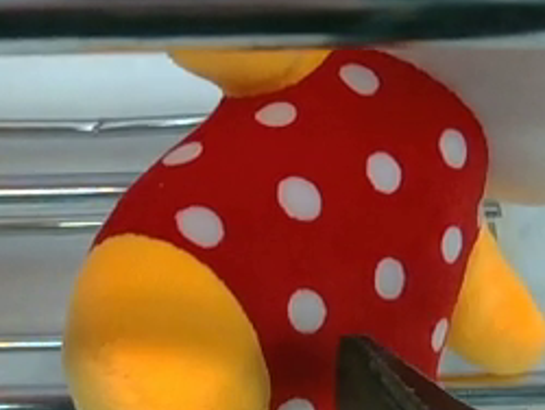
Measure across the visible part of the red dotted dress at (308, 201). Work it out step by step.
True size ≈ 6.6 cm
Edges: (217, 107), (443, 341)
Size in the image = √((443 - 217)² + (341 - 107)²) = 325 px
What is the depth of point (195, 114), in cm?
43.9
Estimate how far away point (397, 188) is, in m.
0.162
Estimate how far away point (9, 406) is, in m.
0.211
